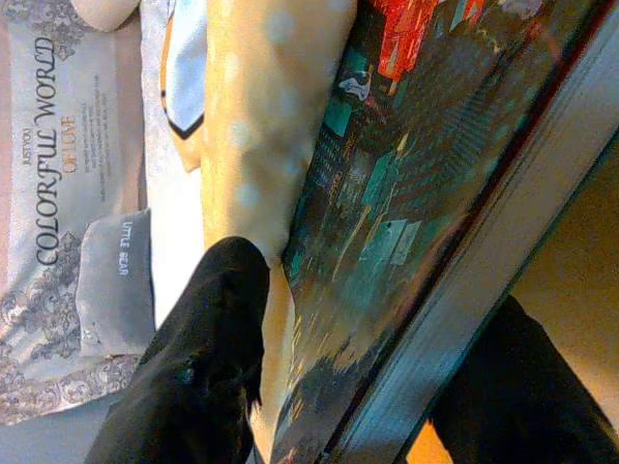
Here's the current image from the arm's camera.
[request] Checking: how far is the spot at pixel (43,382) from my camera right now in inches?
[reply] 44.0
[request] how far apart the spot at pixel (555,363) and the spot at pixel (370,392)
Use inches.
[reply] 1.1
[request] Is the spot at pixel (370,392) more distant from the camera than 1 in?
[reply] yes
[request] What's the z-distance of the spot at pixel (81,312) from the camera in inches?
[reply] 42.1
[request] So which is further, the spot at pixel (412,369) or the spot at pixel (18,13)?
[reply] spot at pixel (18,13)
[request] What's the depth of the spot at pixel (555,363) in this frame in inches?
[reply] 2.5
[request] Could you estimate how far the spot at pixel (357,116) is from the camera in inches?
[reply] 5.4
